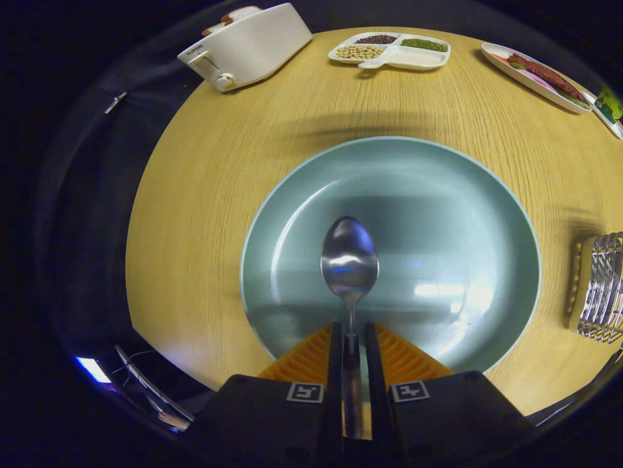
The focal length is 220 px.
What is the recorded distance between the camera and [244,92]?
263 mm

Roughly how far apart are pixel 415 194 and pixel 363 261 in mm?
65

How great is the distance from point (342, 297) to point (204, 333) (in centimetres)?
17.8

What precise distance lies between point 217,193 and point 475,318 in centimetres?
26.6

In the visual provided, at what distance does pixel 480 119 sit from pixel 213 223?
0.946 feet

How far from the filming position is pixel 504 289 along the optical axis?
3.82 inches

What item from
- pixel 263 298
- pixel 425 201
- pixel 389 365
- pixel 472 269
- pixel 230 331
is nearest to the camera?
pixel 389 365

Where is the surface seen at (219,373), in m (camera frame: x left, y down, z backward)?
(0.119, 0.180, -0.186)

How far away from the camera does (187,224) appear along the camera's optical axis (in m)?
0.234

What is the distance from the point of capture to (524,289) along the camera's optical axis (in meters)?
0.082

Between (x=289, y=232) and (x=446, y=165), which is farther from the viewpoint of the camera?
(x=289, y=232)

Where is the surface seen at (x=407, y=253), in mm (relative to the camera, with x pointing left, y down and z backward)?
(-63, 14, -134)

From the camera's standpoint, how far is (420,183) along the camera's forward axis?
135 millimetres

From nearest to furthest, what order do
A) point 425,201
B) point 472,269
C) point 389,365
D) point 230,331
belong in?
point 389,365
point 472,269
point 425,201
point 230,331

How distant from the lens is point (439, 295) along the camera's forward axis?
0.394 ft

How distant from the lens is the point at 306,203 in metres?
0.163

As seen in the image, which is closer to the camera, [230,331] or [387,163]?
[387,163]

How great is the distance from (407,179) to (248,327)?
19.4 cm

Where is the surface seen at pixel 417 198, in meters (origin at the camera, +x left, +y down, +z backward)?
(-0.072, -0.029, -0.136)

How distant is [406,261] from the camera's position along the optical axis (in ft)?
0.438

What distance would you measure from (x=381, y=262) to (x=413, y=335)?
64 millimetres

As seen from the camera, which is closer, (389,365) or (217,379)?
(389,365)

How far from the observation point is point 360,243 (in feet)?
0.458
